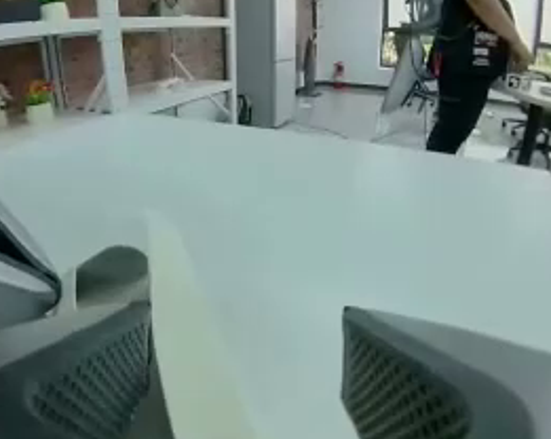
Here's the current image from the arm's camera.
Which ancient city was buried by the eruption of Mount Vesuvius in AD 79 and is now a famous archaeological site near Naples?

The city was Pompeii.

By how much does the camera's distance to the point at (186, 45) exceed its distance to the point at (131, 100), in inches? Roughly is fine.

34 in.

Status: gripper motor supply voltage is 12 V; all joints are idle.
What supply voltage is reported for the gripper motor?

The reported supply voltage is 12 V.

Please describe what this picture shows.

The picture shows a smooth, pale surface between two dark gripper fingers, with white shelving, a person in dark clothing and office furniture in the background.

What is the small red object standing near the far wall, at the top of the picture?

It appears to be a fire extinguisher.

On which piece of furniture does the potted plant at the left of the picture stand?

On the white shelving unit.

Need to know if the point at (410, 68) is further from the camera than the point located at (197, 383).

Yes.

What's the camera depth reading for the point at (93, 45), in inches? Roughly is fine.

64 in.

